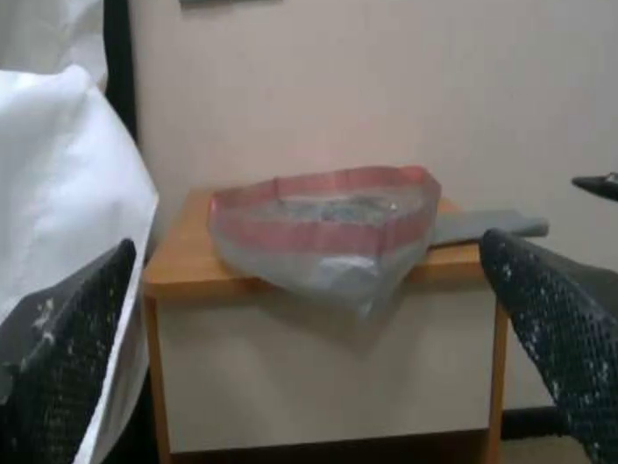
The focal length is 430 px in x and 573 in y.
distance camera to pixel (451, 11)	723 mm
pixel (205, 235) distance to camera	543 mm
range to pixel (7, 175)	133 mm
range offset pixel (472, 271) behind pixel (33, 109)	312 mm
